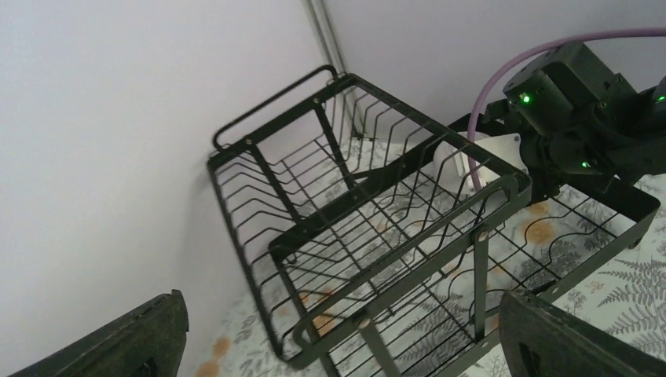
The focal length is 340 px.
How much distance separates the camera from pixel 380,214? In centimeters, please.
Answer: 57.1
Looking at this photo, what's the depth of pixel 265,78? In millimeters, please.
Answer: 531
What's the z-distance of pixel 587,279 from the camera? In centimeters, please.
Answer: 40.6
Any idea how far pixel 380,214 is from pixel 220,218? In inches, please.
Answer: 10.1
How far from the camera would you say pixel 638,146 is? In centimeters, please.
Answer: 26.4
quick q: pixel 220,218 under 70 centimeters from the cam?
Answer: Yes.
